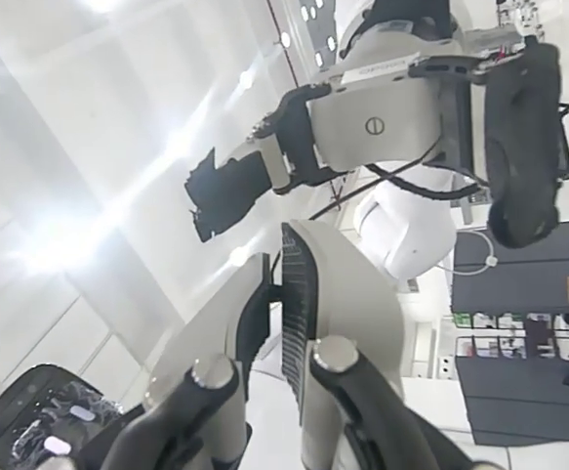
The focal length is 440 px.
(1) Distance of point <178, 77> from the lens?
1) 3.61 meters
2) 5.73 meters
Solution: 2
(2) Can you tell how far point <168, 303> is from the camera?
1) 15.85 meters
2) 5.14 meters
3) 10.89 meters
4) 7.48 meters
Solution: 2
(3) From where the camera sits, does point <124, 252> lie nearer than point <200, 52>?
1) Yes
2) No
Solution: 1
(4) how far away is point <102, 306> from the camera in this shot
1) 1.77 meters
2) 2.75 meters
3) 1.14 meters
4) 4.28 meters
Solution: 4
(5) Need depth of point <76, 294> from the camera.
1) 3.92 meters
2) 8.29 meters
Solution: 1
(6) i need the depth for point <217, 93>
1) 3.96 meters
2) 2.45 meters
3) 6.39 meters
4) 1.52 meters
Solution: 3
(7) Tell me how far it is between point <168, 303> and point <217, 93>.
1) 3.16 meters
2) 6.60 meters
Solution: 1
